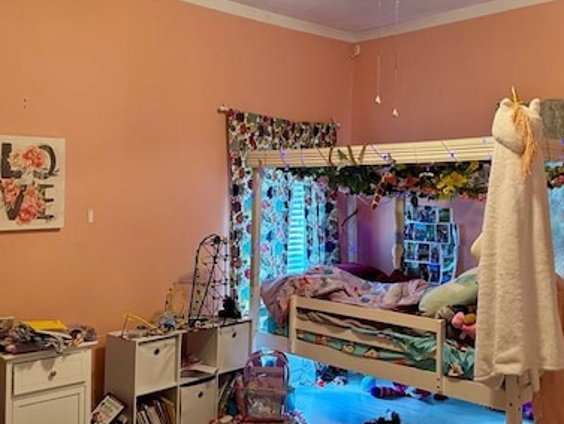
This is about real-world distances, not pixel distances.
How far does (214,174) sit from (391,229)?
1.51m

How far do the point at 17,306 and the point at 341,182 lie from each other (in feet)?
6.36

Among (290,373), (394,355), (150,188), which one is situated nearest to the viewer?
(394,355)

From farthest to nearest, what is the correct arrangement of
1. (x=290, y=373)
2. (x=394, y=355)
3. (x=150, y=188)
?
1. (x=290, y=373)
2. (x=150, y=188)
3. (x=394, y=355)

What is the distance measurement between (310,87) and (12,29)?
2.22m

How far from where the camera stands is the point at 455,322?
3.28 m

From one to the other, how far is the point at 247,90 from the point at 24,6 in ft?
5.09

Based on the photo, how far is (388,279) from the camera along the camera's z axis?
186 inches

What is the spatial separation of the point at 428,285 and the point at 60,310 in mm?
2098

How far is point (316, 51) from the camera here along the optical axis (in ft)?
16.9

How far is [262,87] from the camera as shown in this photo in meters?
4.78

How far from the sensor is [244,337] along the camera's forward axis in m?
4.27

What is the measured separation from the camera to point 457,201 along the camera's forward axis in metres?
4.72

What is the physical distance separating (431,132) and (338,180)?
1.08 m

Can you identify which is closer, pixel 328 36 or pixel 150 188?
pixel 150 188

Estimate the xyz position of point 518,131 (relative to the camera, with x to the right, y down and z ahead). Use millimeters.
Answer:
(1033, -352, 2860)

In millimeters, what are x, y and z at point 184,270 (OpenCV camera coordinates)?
(-614, 368, 4386)

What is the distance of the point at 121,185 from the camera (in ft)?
13.3

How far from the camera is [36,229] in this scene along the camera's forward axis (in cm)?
374

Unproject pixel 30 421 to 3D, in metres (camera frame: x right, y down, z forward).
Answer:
(-1.21, 1.01, 3.42)

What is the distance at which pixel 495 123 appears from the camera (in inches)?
115

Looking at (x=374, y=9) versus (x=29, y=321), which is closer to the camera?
(x=29, y=321)

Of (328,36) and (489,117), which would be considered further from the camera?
(328,36)
